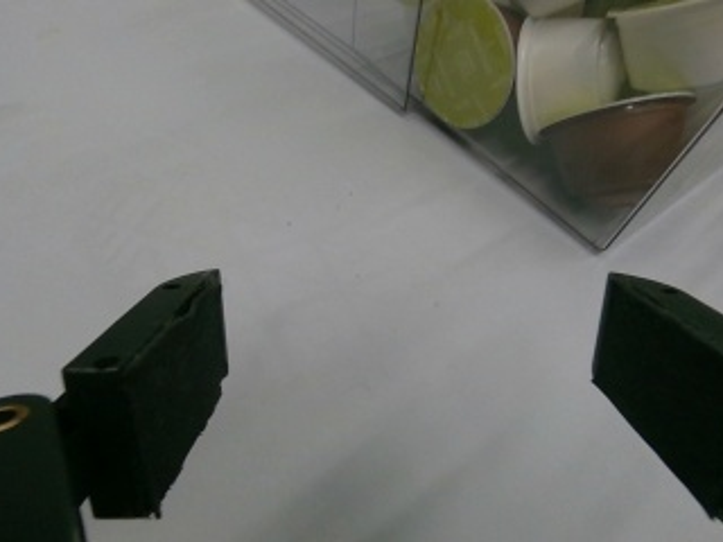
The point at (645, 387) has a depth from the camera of 9 cm.
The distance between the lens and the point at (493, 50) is 26 cm.
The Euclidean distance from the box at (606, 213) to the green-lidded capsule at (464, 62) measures 11 cm.
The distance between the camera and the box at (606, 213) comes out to 25 cm.
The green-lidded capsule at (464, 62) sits 27 cm from the camera.
